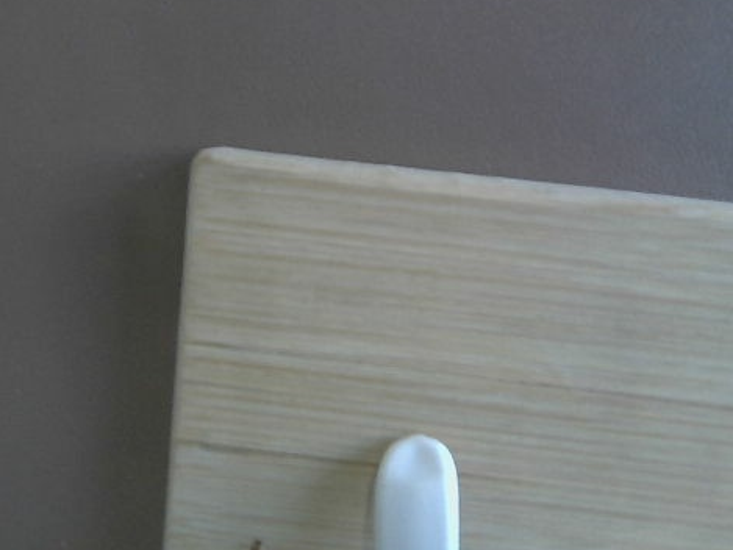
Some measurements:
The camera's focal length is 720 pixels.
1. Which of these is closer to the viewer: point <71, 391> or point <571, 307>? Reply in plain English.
From the camera's viewpoint, the closer of point <71, 391> and point <571, 307> is point <571, 307>.
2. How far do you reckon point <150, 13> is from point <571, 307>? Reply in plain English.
The real-world distance between point <150, 13> and point <571, 307> is approximately 11.2 centimeters.
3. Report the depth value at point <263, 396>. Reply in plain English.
Looking through the camera, point <263, 396> is about 15.7 centimeters away.
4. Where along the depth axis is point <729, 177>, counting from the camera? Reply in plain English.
Along the camera's viewing axis, point <729, 177> is 16.1 centimeters out.
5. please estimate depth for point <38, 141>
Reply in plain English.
Looking through the camera, point <38, 141> is about 16.5 centimeters away.
